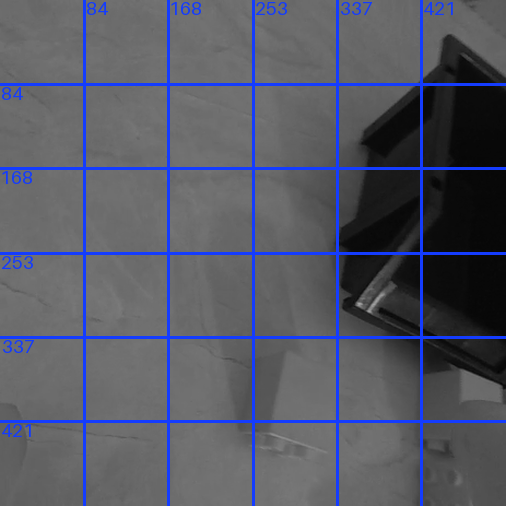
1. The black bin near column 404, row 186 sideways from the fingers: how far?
Right 9.3 cm.
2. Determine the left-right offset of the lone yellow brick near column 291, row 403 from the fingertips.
Right 2.5 cm.
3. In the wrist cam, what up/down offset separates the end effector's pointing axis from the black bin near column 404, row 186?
Up 0.8 cm.
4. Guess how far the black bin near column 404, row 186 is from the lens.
23.3 cm.
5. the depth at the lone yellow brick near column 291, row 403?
19.1 cm.
